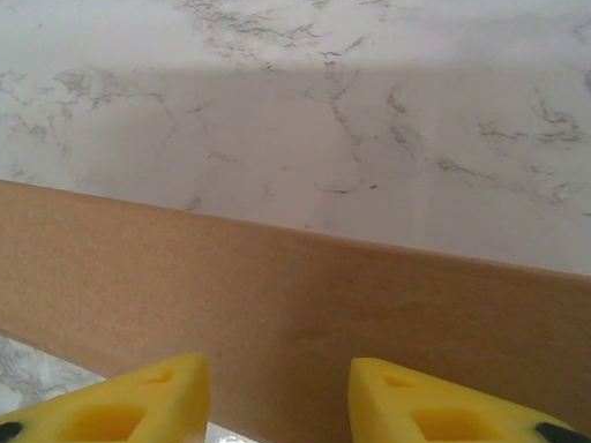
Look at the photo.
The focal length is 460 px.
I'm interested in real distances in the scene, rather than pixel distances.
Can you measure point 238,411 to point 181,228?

Around 0.051 m.

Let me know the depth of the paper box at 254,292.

Around 0.118 m.

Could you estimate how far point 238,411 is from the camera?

Around 0.113 m.

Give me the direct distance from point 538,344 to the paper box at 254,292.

Around 0.065 m.

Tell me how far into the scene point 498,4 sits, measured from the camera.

Around 0.260 m.

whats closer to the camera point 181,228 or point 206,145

Point 181,228.

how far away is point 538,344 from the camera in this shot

Around 0.095 m.

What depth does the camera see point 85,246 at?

Around 0.142 m.

